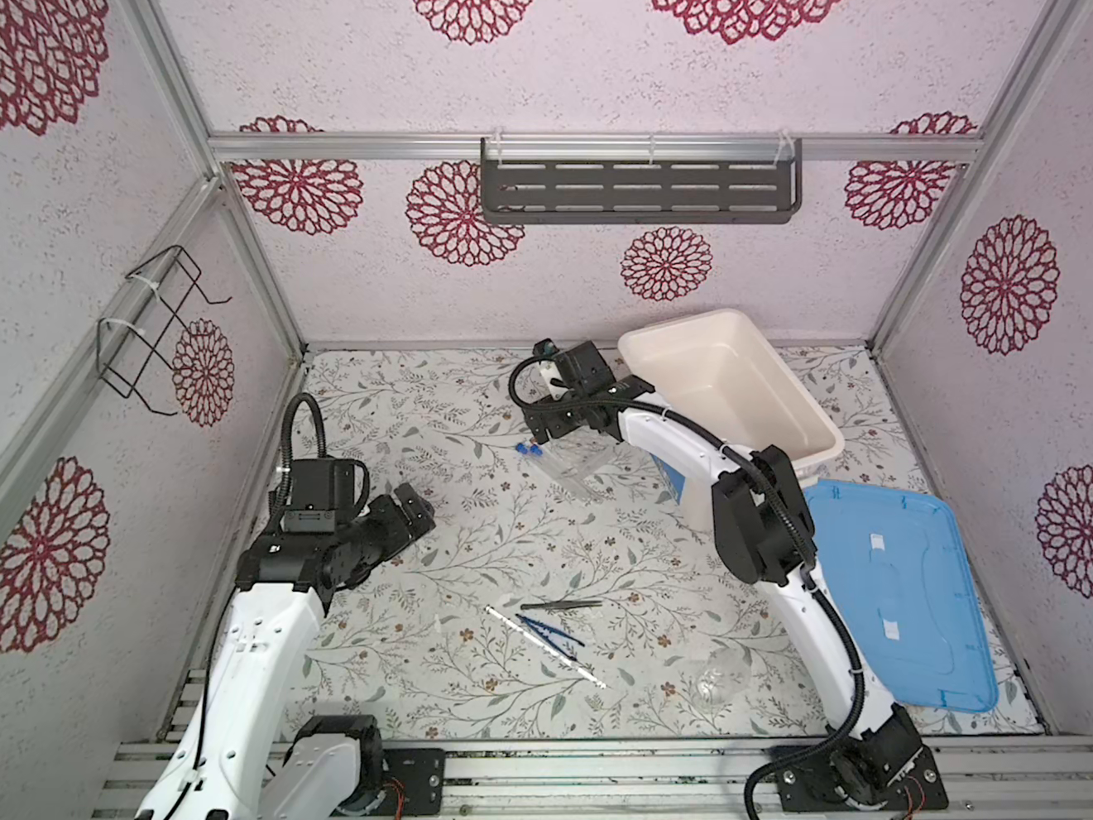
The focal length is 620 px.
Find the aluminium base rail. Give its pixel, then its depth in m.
(654, 784), 0.768 m
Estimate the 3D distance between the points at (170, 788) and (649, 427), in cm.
54.4
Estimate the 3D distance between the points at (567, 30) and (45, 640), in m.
0.972
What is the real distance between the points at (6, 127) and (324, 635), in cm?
69.6
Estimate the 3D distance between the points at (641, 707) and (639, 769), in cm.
7.1
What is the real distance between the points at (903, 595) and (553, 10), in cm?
96.2
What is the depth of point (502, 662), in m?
0.852
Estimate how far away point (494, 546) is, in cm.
96.5
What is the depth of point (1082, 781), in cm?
77.1
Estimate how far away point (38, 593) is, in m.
0.665
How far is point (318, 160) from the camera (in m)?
0.984
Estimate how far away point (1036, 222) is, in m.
0.882
